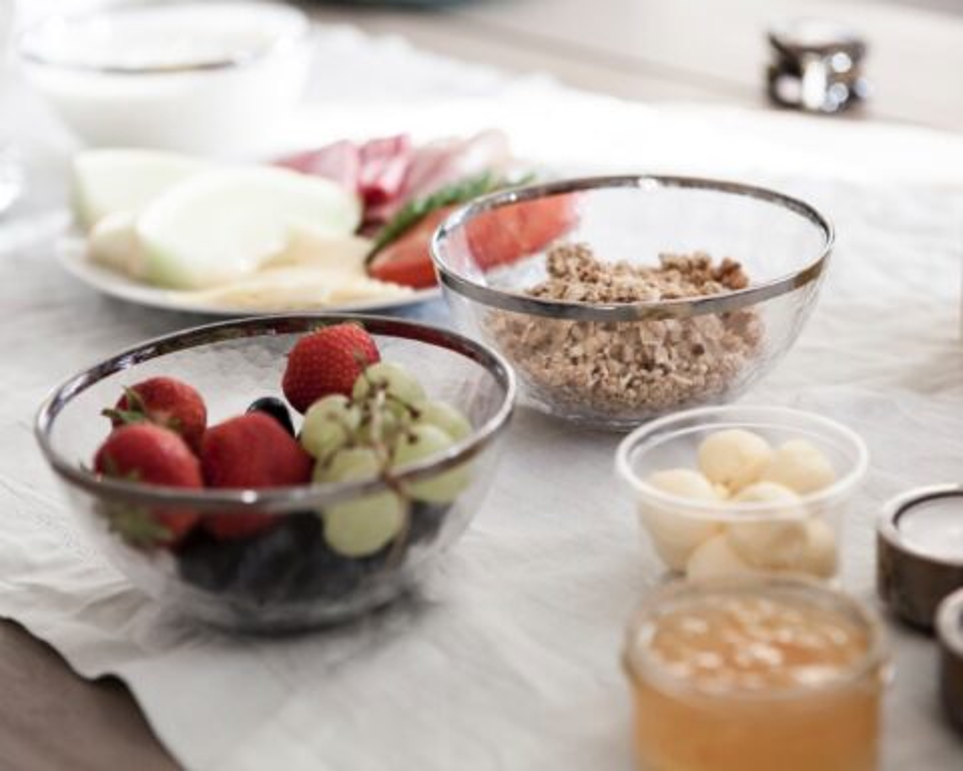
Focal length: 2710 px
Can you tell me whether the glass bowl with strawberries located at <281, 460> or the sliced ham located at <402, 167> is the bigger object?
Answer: The glass bowl with strawberries.
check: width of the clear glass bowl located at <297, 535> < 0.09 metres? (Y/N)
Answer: N.
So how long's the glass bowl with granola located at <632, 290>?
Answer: 0.14 metres.
